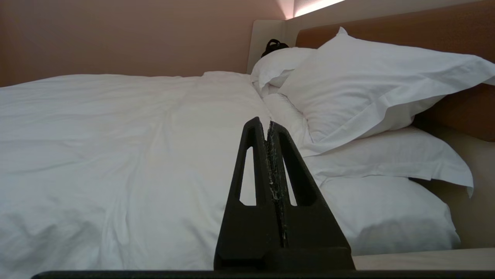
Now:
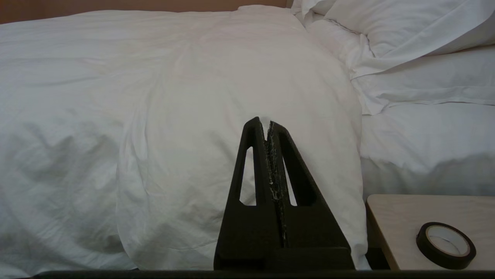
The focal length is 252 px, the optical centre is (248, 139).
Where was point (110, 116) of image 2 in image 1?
[93, 203]
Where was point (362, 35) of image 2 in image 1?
[305, 119]
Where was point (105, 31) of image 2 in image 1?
[79, 103]
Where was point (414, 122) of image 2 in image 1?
[344, 195]
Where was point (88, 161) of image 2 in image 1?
[70, 247]
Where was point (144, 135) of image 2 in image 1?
[125, 221]
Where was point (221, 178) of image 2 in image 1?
[193, 258]
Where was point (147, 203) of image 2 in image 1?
out of view
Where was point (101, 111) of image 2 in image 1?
[84, 198]
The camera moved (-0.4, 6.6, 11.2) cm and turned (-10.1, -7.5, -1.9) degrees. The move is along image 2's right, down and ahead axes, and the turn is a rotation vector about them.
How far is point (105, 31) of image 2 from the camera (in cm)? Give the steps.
Match in image 1: (79, 103)
Lens distortion: small
Corrected for the turn = (79, 103) rotated by (10.1, 7.5, 1.9) degrees = (119, 56)
Shift in y = 56 − 31 = 25 px
Pixels from centre = 56 − 139 = -83 px
Depth = (focal length × move down − pixels from centre × move ahead) / shift = (252 × 6.6 − (-83) × 11.2) / 25 = (1663.2 − (-929.6)) / 25 = 2592.8 / 25 = 103.7 cm
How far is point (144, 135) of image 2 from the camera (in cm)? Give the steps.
Match in image 1: (125, 221)
Lens distortion: small
Corrected for the turn = (125, 221) rotated by (10.1, 7.5, 1.9) degrees = (166, 168)
Shift in y = 168 − 135 = 33 px
Pixels from centre = 168 − 139 = 29 px
Depth = (focal length × move down − pixels from centre × move ahead) / shift = (252 × 6.6 − 29 × 11.2) / 33 = (1663.2 − 324.8) / 33 = 1338.4 / 33 = 40.6 cm
